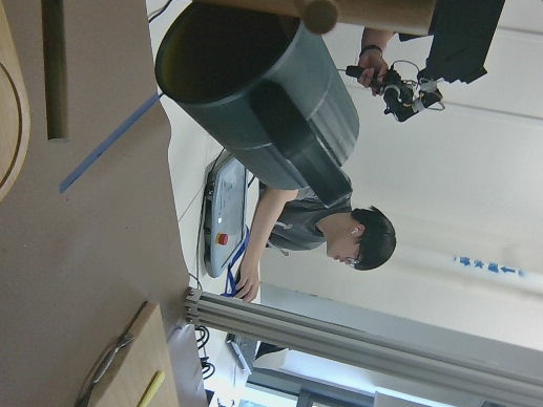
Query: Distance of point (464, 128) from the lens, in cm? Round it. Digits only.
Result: 256
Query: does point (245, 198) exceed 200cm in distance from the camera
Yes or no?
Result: No.
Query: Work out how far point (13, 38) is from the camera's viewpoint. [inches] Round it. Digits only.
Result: 14
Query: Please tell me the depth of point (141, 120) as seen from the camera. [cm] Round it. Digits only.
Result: 57
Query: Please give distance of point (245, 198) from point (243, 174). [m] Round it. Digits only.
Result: 0.08
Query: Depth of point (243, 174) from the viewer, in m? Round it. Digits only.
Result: 1.29
